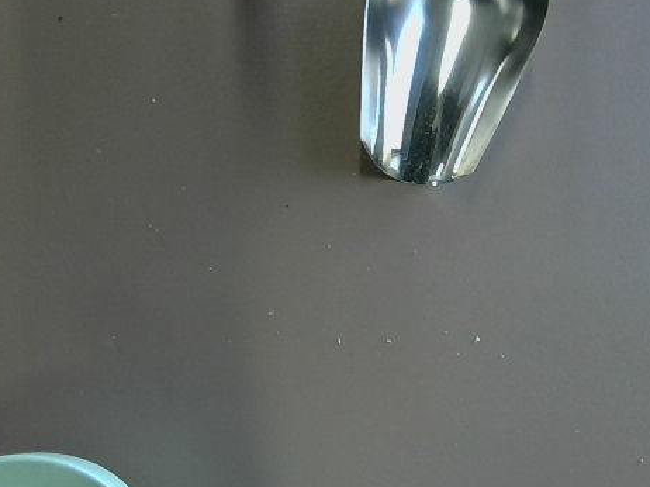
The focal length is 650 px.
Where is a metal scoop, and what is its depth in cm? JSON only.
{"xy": [452, 49], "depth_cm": 35.9}
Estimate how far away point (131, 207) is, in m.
0.371
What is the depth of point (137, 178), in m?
0.371
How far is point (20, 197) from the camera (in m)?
0.368
